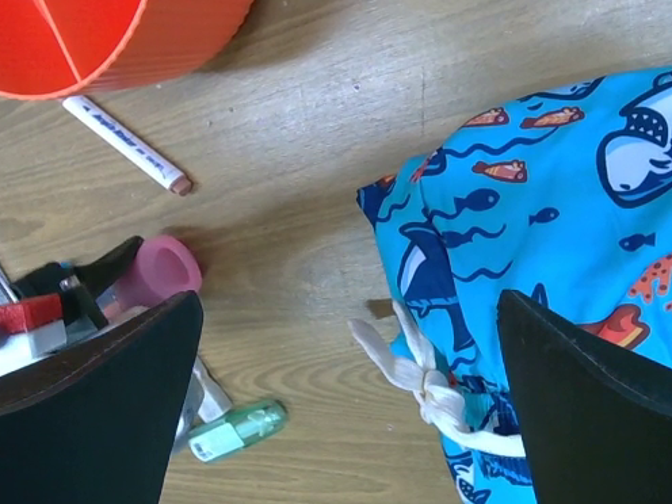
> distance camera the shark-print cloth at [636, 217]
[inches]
about 7.4 in
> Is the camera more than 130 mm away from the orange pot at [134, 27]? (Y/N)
Y
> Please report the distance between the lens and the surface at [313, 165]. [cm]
about 27.8 cm
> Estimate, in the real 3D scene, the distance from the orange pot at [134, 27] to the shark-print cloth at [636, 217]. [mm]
about 191 mm
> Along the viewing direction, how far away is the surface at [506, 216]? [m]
about 0.205 m
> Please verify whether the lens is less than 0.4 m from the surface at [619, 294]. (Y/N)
Y
